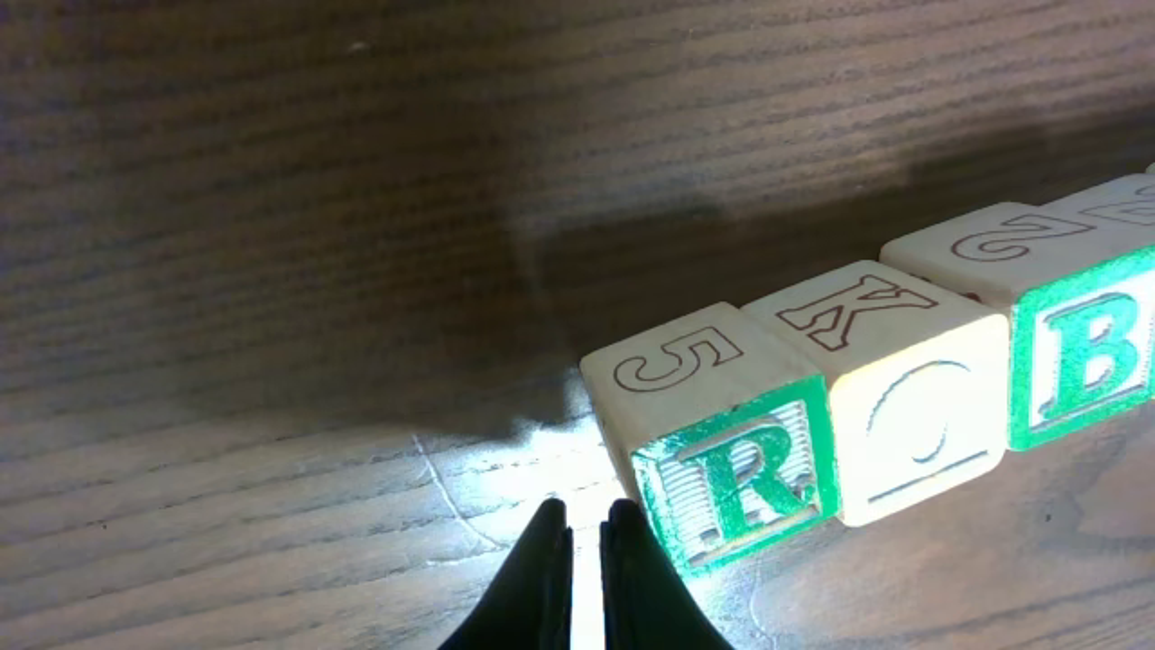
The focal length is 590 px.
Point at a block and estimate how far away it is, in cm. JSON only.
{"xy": [708, 396], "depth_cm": 8.2}
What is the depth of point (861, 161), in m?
0.101
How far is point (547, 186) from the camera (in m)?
0.091
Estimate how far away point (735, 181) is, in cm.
9.7
